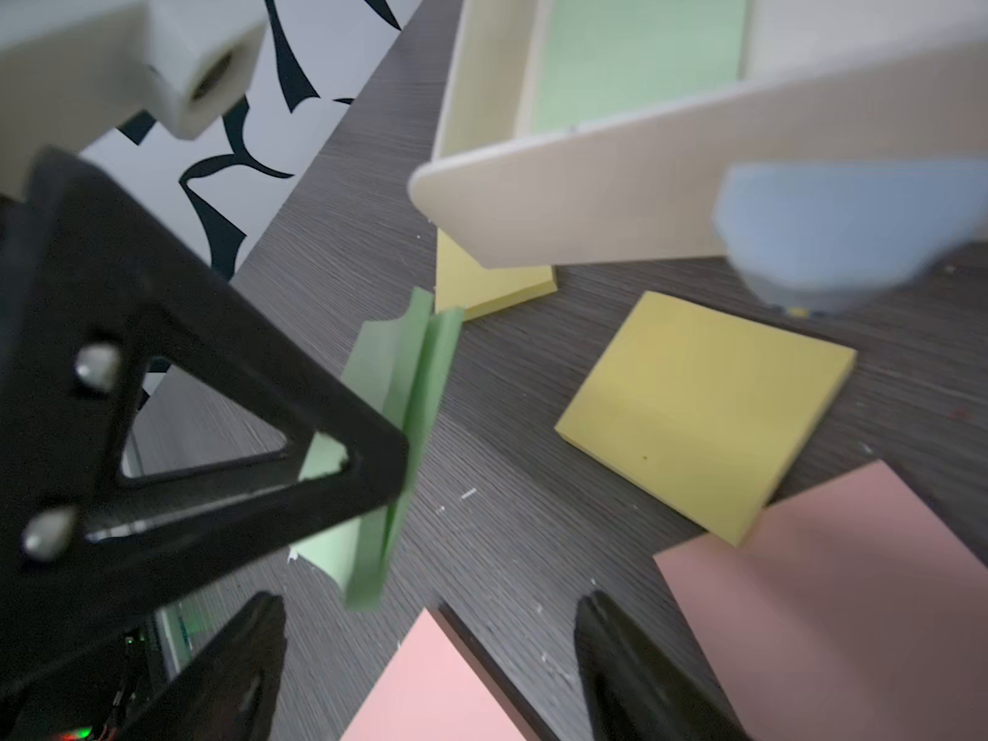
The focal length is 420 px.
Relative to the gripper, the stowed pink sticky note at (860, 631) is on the right.
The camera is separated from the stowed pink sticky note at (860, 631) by 0.124 meters.
